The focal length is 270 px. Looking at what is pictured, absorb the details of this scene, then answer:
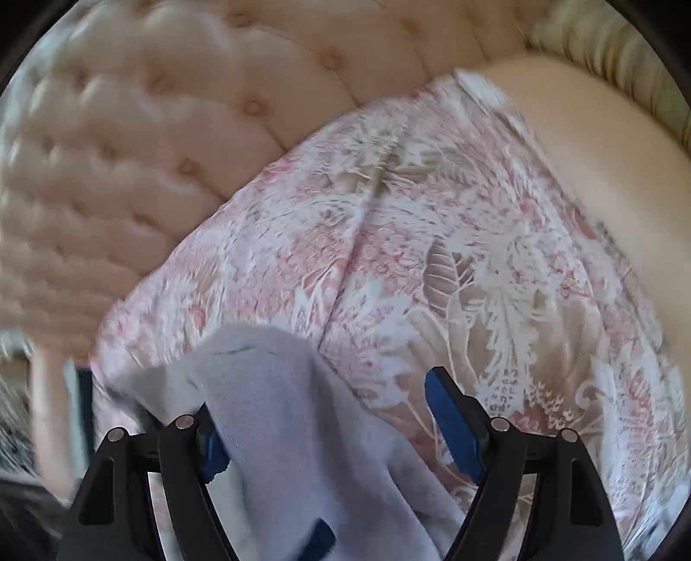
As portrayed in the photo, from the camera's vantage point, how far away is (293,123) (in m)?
0.334

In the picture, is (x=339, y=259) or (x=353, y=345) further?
(x=339, y=259)

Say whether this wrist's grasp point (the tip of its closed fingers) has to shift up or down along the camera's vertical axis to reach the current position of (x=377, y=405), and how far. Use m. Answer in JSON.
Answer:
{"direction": "down", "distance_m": 0.033}

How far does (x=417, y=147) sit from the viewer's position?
0.231 meters

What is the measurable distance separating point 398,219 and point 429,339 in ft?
0.326

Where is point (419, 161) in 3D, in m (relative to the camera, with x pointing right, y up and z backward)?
(0.074, 0.128, -0.222)

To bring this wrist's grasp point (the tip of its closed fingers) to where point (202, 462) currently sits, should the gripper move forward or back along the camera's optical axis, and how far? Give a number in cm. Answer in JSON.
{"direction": "back", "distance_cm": 6.8}

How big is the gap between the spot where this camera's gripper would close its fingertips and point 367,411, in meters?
0.050

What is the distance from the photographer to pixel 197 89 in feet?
0.774

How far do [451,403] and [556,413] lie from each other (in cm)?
10.0

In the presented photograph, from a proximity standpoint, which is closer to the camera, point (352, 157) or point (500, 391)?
point (500, 391)

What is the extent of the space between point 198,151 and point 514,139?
40.9 centimetres

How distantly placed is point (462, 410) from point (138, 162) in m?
0.469

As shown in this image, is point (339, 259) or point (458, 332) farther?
point (339, 259)

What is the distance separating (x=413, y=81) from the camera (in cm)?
30.9

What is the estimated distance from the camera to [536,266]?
5.83 inches

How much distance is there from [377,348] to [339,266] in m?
0.073

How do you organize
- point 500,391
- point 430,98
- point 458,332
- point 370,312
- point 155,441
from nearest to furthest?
1. point 155,441
2. point 500,391
3. point 458,332
4. point 370,312
5. point 430,98

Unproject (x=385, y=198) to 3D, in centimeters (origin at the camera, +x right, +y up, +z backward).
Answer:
(3.9, 8.5, -21.9)

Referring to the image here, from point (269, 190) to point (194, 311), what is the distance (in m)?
0.179

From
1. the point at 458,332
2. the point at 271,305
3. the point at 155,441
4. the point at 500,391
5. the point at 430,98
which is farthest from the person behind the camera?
the point at 430,98

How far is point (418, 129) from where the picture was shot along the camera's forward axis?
0.797 ft

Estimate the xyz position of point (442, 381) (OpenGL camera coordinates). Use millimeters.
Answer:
(41, -34, -97)

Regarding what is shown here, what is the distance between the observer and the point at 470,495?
11.2cm

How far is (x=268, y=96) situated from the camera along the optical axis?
285 millimetres

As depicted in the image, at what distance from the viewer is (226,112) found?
282 millimetres

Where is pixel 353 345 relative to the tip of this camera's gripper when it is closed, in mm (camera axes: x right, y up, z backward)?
(8, 3, -52)
